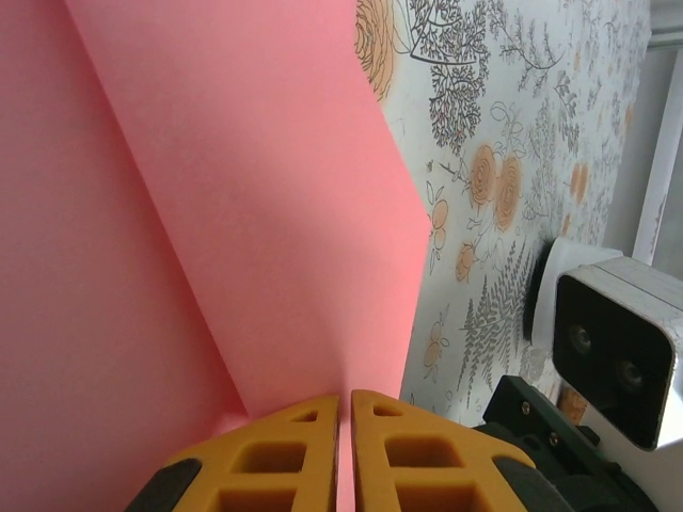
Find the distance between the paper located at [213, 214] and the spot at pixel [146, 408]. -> Roughly 3.5 cm
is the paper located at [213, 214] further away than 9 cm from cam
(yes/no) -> No
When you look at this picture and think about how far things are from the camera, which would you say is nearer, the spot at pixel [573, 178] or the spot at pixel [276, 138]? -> The spot at pixel [276, 138]
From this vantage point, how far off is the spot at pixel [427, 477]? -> Roughly 5.9 cm
